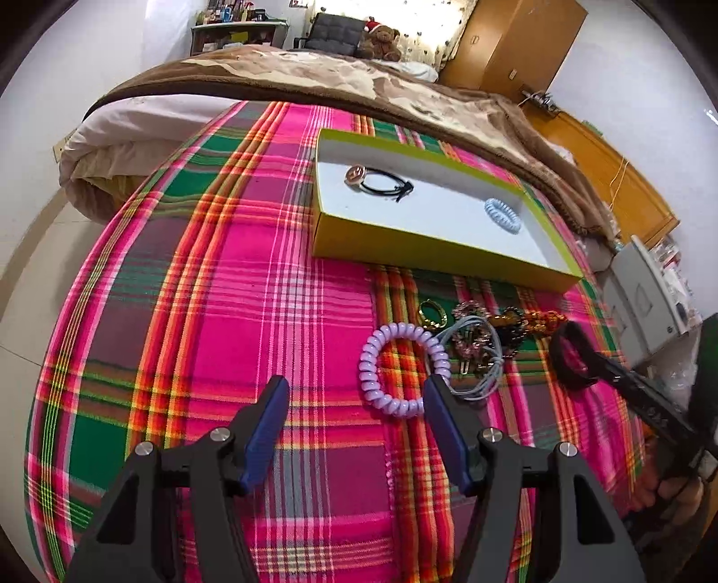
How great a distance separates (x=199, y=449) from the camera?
64 millimetres

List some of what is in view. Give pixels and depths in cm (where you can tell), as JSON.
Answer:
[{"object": "plaid cloth", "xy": [225, 292], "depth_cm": 14.1}, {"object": "yellow-green box", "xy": [431, 249], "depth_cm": 17.2}, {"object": "brown blanket", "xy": [337, 76], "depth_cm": 70.7}, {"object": "pale blue spiral band", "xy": [503, 213]}, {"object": "round charm", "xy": [382, 182], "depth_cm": 24.3}, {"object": "black wristband", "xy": [570, 359]}]

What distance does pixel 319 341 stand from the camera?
14.3 centimetres

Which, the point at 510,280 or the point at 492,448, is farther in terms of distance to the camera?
the point at 510,280

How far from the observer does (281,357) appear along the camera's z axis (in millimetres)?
132

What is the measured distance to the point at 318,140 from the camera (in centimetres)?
21.6

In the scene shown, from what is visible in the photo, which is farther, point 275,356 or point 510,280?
point 510,280

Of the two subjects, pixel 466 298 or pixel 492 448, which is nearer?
pixel 492 448

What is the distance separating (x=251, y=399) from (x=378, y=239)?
11.3cm

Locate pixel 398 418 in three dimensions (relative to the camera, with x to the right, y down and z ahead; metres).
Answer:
(0.022, 0.055, 0.131)

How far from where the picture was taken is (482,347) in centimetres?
15.6

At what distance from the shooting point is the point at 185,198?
0.17 metres

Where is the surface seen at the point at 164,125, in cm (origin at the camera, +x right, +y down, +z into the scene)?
(-35.7, -34.4, 33.8)

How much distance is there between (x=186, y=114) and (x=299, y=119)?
0.27m

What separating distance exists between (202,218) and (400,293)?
145 millimetres

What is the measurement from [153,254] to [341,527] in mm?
182

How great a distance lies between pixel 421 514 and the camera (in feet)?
0.34

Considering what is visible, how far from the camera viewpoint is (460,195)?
282mm
